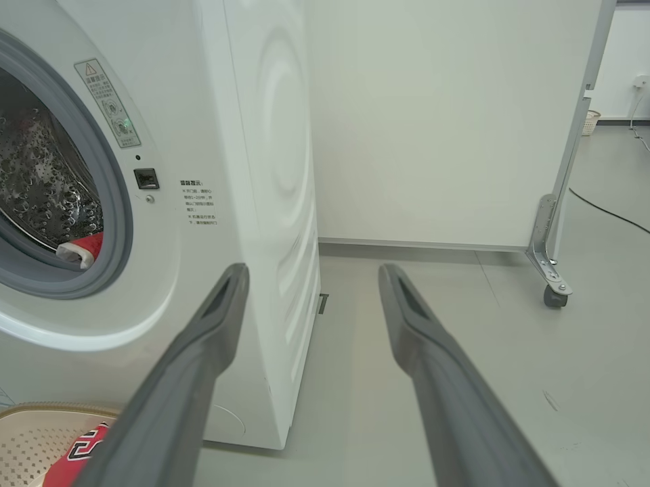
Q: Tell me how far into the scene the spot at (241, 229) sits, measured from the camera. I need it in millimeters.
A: 323 millimeters
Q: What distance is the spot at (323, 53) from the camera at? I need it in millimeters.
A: 786 millimeters
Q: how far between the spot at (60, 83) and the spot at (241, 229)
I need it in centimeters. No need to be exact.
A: 21 centimeters
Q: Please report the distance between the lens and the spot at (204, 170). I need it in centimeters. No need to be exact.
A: 30 centimeters
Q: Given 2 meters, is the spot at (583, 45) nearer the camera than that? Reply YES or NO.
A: YES
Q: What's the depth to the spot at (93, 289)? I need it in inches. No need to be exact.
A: 16 inches
